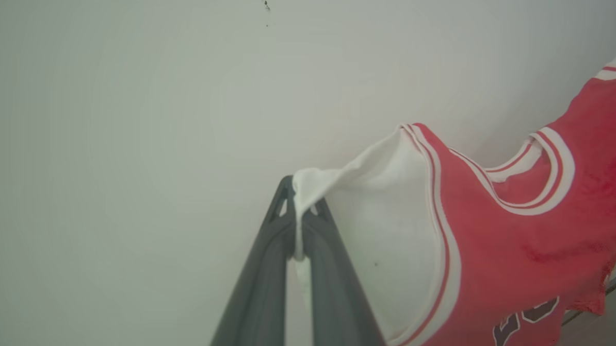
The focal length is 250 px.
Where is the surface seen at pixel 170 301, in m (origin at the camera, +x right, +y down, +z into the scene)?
(-0.191, 0.179, 0.348)

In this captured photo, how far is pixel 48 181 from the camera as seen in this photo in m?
0.278

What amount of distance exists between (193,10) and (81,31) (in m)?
0.117

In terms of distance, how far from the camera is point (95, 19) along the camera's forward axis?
0.792ft

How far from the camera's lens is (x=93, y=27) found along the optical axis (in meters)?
0.243

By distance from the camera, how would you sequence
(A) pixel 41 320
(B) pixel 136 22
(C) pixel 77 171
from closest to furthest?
(B) pixel 136 22 < (C) pixel 77 171 < (A) pixel 41 320

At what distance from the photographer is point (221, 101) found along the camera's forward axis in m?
0.281

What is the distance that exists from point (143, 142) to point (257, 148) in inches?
5.02

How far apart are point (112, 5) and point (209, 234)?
0.900ft

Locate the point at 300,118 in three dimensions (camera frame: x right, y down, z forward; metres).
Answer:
(-0.009, -0.061, 0.279)

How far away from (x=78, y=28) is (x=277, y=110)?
221 mm

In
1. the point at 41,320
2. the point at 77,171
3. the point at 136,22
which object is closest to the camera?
the point at 136,22

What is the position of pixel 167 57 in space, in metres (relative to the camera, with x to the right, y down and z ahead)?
(-0.150, -0.124, 0.261)

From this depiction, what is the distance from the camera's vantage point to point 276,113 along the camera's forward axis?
286mm

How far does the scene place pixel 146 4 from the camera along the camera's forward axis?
24.4 cm

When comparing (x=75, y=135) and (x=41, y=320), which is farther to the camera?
(x=41, y=320)

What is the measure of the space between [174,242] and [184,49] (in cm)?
23.3

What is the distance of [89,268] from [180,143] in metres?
0.210

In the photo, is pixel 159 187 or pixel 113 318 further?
pixel 113 318

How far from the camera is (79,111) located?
0.263m

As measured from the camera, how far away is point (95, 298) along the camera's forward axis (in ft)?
1.087

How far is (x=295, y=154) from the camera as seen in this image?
0.308 m
